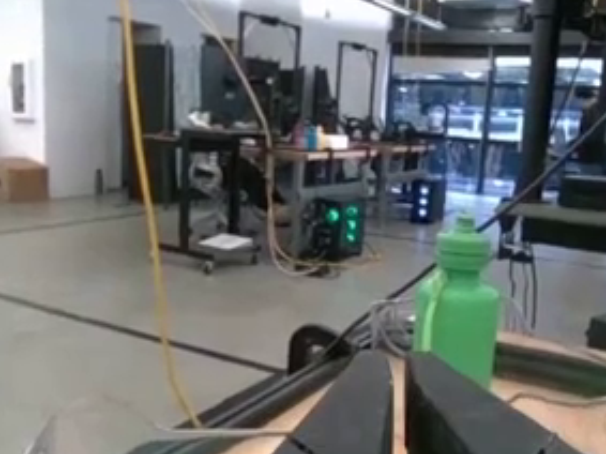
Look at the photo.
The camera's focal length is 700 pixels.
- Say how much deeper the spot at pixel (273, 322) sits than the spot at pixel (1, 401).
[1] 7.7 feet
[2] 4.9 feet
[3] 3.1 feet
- [3] 3.1 feet
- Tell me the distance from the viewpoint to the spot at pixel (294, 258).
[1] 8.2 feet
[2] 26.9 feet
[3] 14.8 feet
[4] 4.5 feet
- [3] 14.8 feet
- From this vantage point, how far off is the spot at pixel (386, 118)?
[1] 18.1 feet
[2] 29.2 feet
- [1] 18.1 feet
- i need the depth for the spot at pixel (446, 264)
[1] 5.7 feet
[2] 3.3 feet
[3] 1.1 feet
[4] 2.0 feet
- [4] 2.0 feet
